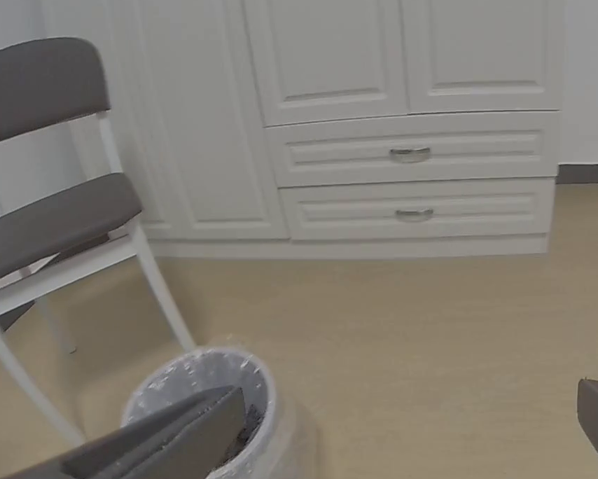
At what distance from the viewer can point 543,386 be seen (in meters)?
0.581

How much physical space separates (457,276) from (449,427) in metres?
0.469

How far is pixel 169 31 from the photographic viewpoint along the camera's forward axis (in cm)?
94.6

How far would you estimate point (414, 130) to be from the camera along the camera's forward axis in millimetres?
859

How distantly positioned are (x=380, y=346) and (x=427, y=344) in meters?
0.108

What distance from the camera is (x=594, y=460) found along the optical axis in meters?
0.422

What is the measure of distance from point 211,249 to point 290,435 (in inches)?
36.96

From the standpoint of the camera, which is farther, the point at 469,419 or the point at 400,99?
the point at 400,99

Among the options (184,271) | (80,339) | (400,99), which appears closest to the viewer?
(400,99)

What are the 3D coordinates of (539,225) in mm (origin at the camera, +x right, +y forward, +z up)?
(669, 870, 30)

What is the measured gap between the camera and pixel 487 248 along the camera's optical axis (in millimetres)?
972

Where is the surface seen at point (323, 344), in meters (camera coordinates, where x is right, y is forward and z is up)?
(0.053, 0.865, -0.250)

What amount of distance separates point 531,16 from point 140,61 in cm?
108.5

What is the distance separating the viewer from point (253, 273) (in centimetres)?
121.0

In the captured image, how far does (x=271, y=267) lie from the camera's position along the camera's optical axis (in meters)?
1.214

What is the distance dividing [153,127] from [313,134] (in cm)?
53.5

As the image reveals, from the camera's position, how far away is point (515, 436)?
1.713ft

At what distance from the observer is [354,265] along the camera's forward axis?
1122 millimetres

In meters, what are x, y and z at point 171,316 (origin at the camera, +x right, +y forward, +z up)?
(-0.265, 0.758, -0.156)

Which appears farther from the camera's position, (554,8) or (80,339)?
(80,339)

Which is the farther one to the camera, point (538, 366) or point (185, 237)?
point (185, 237)

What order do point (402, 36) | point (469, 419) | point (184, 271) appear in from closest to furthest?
point (469, 419)
point (402, 36)
point (184, 271)

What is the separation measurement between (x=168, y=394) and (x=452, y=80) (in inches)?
34.23
